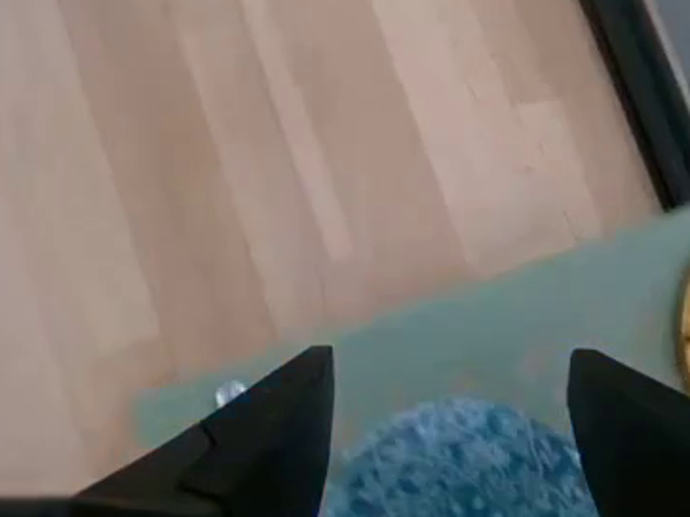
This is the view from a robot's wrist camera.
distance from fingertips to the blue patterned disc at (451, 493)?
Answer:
~2.0 cm
